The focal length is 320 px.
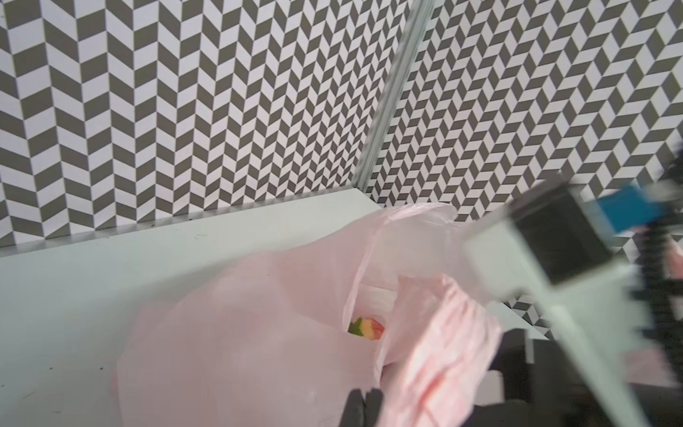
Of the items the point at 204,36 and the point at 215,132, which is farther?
the point at 215,132

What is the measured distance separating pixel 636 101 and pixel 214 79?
64.3 cm

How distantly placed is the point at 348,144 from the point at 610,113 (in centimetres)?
47.7

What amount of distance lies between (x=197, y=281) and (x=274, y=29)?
1.134 ft

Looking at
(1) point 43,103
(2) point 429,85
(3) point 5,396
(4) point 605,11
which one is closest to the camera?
(3) point 5,396

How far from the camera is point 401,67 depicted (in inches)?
27.14

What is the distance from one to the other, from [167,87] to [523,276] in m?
0.44

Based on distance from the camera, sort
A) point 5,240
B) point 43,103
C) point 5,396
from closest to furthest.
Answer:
point 5,396, point 43,103, point 5,240

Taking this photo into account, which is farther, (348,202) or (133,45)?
(348,202)

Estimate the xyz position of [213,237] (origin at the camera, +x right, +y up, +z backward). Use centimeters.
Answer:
(-19.1, -3.5, -48.2)

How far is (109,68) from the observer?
354mm

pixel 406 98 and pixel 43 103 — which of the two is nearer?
pixel 43 103

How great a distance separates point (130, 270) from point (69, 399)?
14.6cm

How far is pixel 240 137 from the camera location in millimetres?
514

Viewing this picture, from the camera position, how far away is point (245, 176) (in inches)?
22.13

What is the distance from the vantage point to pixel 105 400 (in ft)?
0.92

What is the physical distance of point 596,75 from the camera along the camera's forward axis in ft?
1.70

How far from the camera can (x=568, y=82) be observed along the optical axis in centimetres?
54.2

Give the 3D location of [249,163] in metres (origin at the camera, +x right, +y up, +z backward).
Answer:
(-0.157, 0.079, -0.553)

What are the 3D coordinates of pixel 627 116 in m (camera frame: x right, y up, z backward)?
(0.464, 0.149, -0.507)

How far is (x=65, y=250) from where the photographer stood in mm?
380

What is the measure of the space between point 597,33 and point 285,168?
0.57 m

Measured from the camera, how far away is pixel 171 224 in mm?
475
